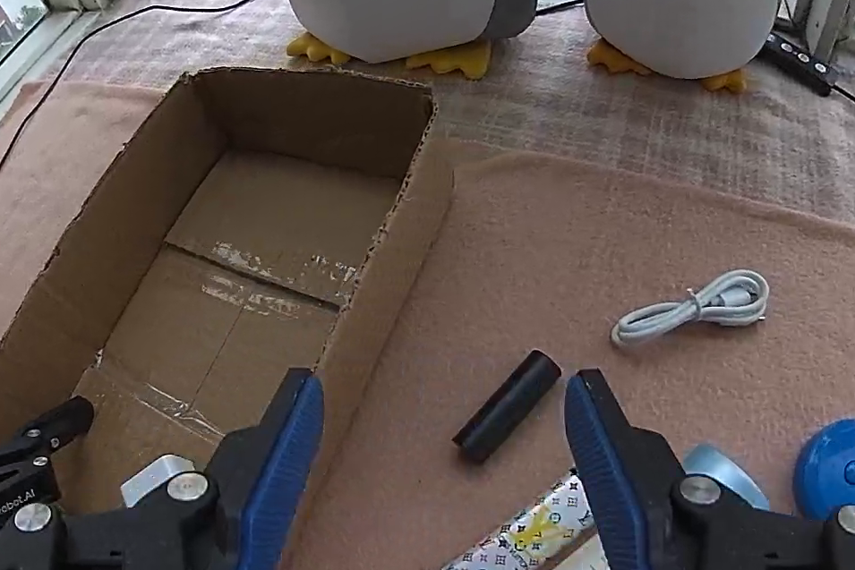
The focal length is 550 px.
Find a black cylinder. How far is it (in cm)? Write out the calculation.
Location: (509, 406)
Edge pixels: (461, 459), (551, 359)
Size in pixels = sqrt((551 - 461)**2 + (459 - 359)**2) = 135 px
Actual size ~ 5.5 cm
Distance = focal length * actual size / size in pixels = 550 * 5.5 / 135 = 22.4 cm
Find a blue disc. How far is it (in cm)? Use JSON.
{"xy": [848, 469], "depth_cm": 17.3}
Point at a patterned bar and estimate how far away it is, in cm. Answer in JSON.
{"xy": [517, 549], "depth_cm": 18.5}
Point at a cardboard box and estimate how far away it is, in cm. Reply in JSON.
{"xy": [414, 234], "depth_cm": 24.3}
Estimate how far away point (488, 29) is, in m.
0.344
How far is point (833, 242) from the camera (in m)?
0.236
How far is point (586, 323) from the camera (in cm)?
23.8
